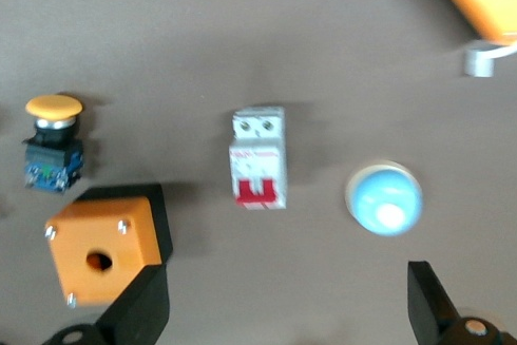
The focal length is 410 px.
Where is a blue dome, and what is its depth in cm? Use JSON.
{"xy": [383, 197], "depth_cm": 34.1}
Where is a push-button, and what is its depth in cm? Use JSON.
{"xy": [52, 144], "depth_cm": 33.4}
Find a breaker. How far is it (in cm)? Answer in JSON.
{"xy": [260, 157], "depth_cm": 30.3}
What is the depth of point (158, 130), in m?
0.360
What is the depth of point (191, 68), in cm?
34.5
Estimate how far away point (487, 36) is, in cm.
29.1
